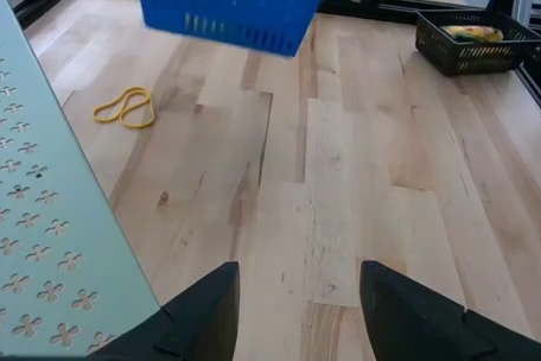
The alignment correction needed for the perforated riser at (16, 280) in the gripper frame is 8.5 cm left and 0.4 cm down.
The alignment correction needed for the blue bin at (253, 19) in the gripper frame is 2.3 cm left and 9.4 cm up.
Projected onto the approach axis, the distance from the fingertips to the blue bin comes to 25.7 cm.
